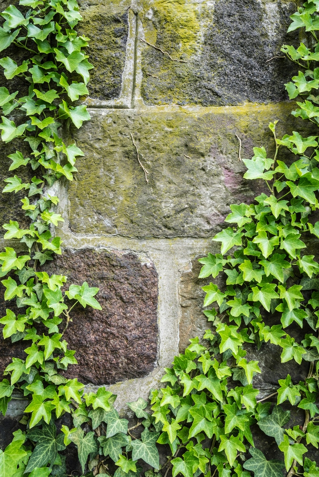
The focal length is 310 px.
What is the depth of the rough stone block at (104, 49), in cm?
87.8
